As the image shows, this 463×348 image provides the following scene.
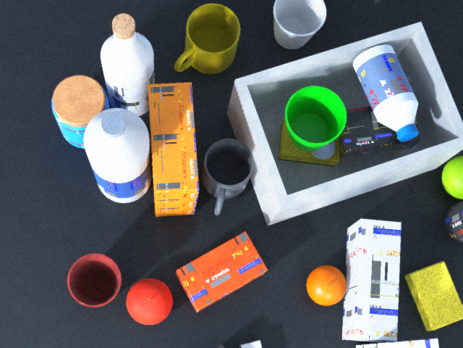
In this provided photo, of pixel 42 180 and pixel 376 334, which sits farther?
pixel 42 180

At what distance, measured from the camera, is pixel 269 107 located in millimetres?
1409

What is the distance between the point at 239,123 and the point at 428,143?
0.312m

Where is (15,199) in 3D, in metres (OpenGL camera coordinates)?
(-0.344, -0.041, -1.346)

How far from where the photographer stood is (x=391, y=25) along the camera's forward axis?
1.462 metres

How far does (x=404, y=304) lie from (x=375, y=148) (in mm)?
262

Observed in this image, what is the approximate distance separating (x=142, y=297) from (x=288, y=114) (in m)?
0.350

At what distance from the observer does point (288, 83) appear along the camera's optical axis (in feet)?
4.285

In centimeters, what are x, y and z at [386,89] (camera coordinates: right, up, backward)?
(22.8, 12.4, -124.1)

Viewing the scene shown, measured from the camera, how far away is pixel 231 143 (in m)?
1.314

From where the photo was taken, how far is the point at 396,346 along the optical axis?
1140 millimetres

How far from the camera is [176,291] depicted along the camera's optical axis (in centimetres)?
133.4

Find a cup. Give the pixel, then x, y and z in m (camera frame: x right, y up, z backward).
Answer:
(297, 21), at (0.113, 0.260, -1.445)

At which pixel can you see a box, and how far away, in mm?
[372, 281], 1262 mm

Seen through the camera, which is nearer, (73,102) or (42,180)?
(73,102)

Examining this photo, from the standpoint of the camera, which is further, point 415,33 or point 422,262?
point 422,262

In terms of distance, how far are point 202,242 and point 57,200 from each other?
0.242 meters

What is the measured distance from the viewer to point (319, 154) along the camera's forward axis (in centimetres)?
132.6

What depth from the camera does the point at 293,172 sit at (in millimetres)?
1388
